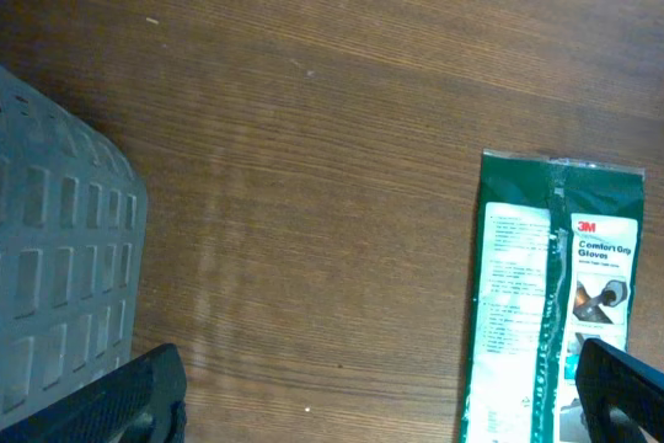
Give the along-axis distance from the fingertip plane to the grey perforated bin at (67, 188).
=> 114 millimeters
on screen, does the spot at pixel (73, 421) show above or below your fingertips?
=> below
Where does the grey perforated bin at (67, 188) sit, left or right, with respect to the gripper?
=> left
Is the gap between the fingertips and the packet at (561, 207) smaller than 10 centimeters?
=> nope
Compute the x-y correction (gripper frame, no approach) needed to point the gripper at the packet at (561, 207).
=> 146 millimeters right and 61 millimeters down
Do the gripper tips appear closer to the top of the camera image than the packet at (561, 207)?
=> nope
